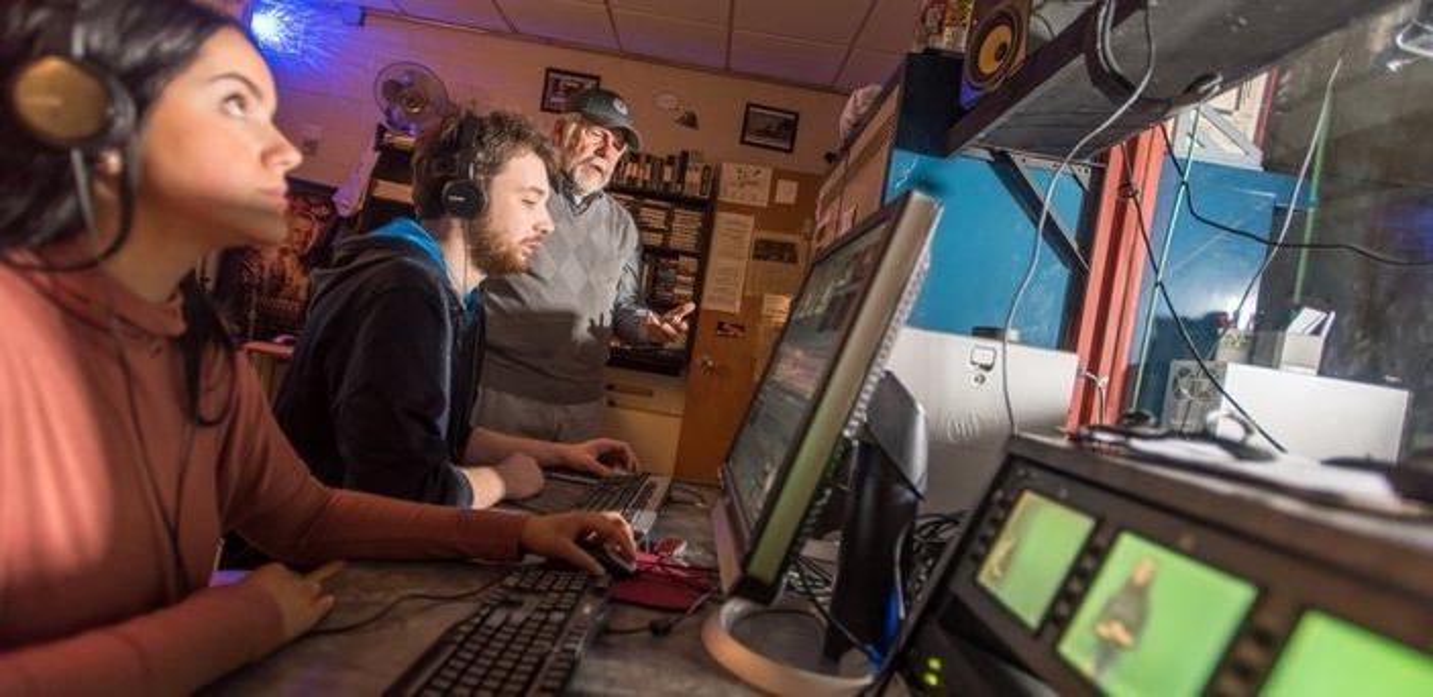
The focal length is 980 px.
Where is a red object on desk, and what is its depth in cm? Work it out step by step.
Position in the image: (663, 583)
Edges: (612, 585), (710, 581)
Size in pixels = √((710 - 612)² + (585 - 581)²) = 98 px
True size ≈ 12.4 cm
Distance = focal length · true size / size in pixels = 980 · 12.4 / 98 = 124.0 cm
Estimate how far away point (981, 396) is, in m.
1.617
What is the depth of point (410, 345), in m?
1.476
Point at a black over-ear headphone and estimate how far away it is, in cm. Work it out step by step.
Position in the image: (465, 176)
Edges: (463, 217), (469, 115)
Size in pixels = √((469 - 463)² + (217 - 115)²) = 102 px
True size ≈ 17.2 cm
Distance = focal length · true size / size in pixels = 980 · 17.2 / 102 = 165.3 cm
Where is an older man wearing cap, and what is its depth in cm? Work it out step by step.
Position in the image: (571, 292)
Edges: (539, 435), (616, 96)
Size in pixels = √((616 - 539)² + (435 - 96)²) = 348 px
True size ≈ 99.9 cm
Distance = focal length · true size / size in pixels = 980 · 99.9 / 348 = 281.3 cm
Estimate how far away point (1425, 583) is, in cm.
56.5
